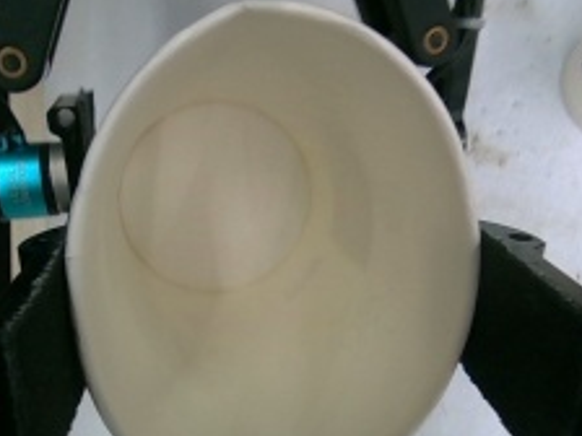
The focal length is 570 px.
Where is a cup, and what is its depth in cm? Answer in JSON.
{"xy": [263, 302], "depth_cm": 13.4}
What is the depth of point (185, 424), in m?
0.097
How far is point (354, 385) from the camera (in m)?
0.106
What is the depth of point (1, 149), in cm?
10.0
